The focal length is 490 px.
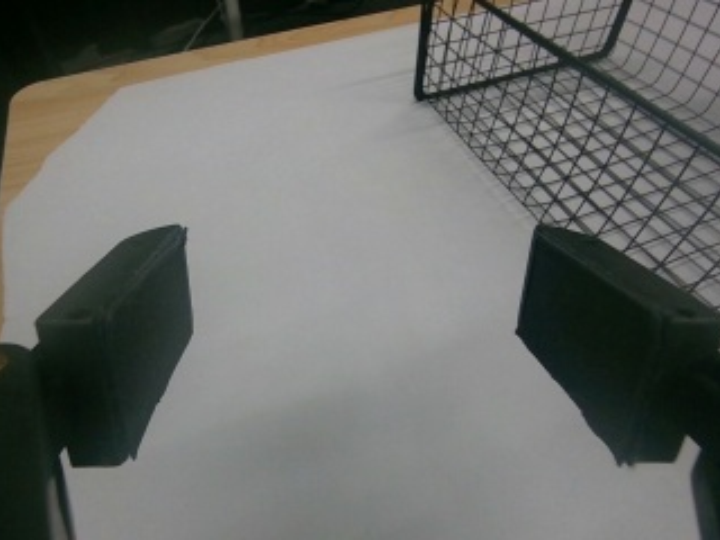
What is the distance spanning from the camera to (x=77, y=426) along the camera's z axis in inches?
2.77

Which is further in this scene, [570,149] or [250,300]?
[570,149]

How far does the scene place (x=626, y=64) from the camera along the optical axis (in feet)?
1.156

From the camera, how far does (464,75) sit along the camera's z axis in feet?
1.092

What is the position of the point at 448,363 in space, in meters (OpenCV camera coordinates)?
(0.033, 0.036, 0.189)

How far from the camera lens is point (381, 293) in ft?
0.689

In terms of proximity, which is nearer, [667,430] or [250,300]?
[667,430]

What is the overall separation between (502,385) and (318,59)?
0.275 m

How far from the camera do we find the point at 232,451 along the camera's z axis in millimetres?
163

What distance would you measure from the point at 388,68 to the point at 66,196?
22.6 cm

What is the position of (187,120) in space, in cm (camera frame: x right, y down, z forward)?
(-10.9, -9.5, 30.0)

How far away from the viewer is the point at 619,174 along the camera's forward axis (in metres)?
0.269

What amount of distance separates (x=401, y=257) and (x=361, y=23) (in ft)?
0.873

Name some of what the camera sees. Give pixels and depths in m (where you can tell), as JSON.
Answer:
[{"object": "wire basket", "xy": [613, 124]}, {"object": "white sheet", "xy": [322, 280], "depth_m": 0.214}]

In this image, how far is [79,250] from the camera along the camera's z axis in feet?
0.734

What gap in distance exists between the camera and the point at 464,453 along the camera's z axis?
0.165m

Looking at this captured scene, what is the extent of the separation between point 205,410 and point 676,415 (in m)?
0.143

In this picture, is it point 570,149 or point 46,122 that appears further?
point 46,122
